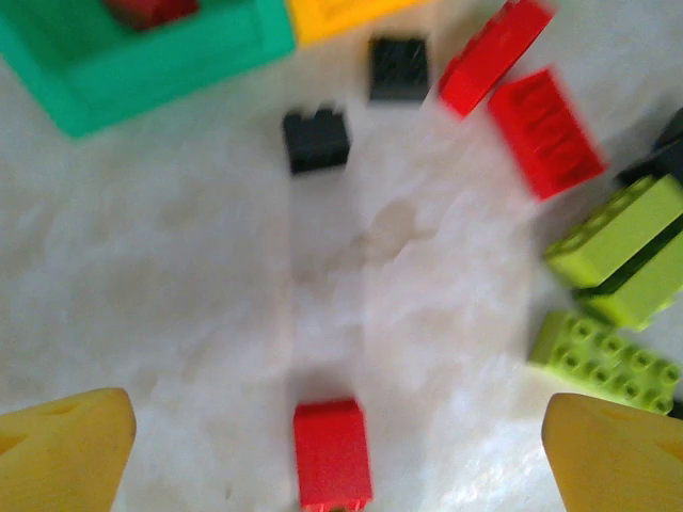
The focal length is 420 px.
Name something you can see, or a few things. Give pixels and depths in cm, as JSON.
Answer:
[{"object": "small red lego", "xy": [333, 453], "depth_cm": 17.9}]

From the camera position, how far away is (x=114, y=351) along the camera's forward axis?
211 millimetres

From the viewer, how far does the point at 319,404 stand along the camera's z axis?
20.6 cm

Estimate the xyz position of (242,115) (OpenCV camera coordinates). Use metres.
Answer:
(-0.051, -0.080, 0.233)

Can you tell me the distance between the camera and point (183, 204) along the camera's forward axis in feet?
0.73

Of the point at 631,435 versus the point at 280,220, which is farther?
the point at 280,220

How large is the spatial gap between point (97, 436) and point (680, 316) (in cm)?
27.9

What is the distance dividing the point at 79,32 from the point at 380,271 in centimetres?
21.1

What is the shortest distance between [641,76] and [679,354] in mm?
164

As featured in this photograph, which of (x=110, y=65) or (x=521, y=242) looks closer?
(x=110, y=65)

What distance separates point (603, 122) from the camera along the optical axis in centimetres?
24.4

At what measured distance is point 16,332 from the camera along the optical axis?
21.0cm

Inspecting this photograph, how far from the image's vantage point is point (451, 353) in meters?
0.22

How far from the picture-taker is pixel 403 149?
0.23 meters

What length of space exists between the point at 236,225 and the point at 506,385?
165 millimetres

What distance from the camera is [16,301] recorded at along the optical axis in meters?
0.21

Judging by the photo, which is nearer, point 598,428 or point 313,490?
point 598,428

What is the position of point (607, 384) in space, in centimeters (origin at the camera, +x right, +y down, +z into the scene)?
(13.3, 6.1, 20.2)
